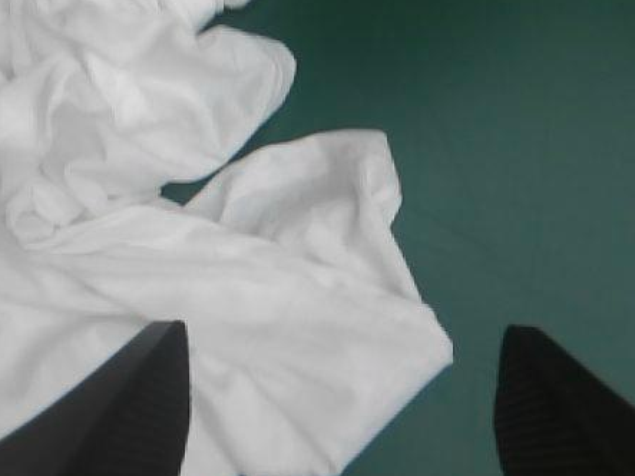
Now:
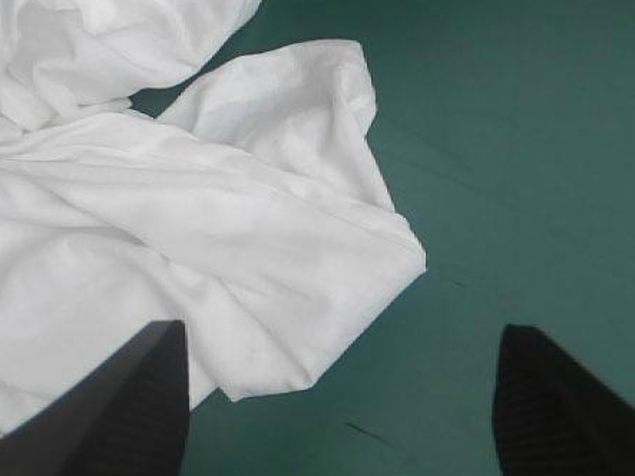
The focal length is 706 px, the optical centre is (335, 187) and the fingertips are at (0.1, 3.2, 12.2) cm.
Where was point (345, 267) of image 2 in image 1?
[370, 359]
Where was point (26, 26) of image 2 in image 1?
[60, 127]
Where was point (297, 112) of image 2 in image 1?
[322, 202]
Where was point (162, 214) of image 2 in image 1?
[188, 304]
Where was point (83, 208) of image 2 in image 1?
[111, 298]
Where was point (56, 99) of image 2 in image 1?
[87, 195]
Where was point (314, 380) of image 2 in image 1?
[339, 471]
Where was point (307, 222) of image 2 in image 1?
[332, 313]
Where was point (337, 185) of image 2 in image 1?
[362, 275]
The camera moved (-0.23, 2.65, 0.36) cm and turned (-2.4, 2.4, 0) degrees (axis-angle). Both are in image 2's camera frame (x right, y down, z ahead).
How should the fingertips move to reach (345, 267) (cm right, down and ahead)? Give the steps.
Same point in image 1: (370, 359)
Lens distortion: small
With the camera's turn undone = (370, 359) rotated by (2.4, -2.4, 0) degrees = (340, 328)
Parallax in y = 328 - 267 = 61 px
Pixels from centre = 328 - 187 = 141 px
Depth = (focal length * move down - pixels from centre * move ahead) / parallax = (706 * 2.65 - 141 * 0.36) / 61 = (1870.9 - 50.76) / 61 = 1820.14 / 61 = 29.8 cm
Right of the camera = (x - centre x) * depth / focal length = (345 - 335) * 29.8 / 706 = 0.4 cm
Down from the camera = (y - centre y) * depth / focal length = (267 - 187) * 29.8 / 706 = 3.4 cm
From the fingertips = (right, down, depth) - fingertips = (0.4, 3.4, 29.8) - (0.1, 3.2, 12.2) = (0.3, 0.2, 17.6) cm
Is that point where the fingertips would close? no
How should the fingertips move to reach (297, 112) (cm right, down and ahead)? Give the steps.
Same point in image 1: (322, 202)
Lens distortion: small
With the camera's turn undone = (322, 202) rotated by (2.4, -2.4, 0) degrees = (292, 172)
Parallax in y = 172 - 112 = 60 px
Pixels from centre = 172 - 187 = -15 px
Depth = (focal length * move down - pixels from centre * move ahead) / parallax = (706 * 2.65 - (-15) * 0.36) / 60 = (1870.9 - (-5.4)) / 60 = 1876.3 / 60 = 31.3 cm
Right of the camera = (x - centre x) * depth / focal length = (297 - 335) * 31.3 / 706 = -1.7 cm
Down from the camera = (y - centre y) * depth / focal length = (112 - 187) * 31.3 / 706 = -3.3 cm
From the fingertips = (right, down, depth) - fingertips = (-1.7, -3.3, 31.3) - (0.1, 3.2, 12.2) = (-1.8, -6.5, 19.1) cm
Is that point where the fingertips would close? no
